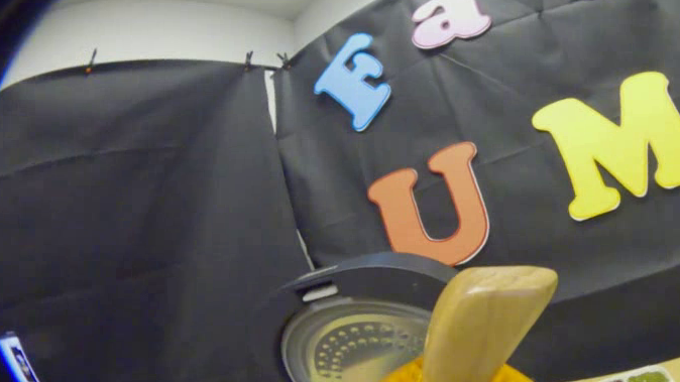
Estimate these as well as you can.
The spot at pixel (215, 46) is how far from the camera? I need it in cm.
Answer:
174.0
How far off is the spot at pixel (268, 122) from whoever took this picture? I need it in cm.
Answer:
120.7
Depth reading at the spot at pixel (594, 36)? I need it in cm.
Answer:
52.7
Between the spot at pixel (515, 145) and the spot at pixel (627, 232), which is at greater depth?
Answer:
spot at pixel (515, 145)
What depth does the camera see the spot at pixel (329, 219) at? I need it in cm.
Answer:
97.3
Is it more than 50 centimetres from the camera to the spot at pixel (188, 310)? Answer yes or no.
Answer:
Yes.
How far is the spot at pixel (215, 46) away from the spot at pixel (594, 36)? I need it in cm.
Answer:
195.9
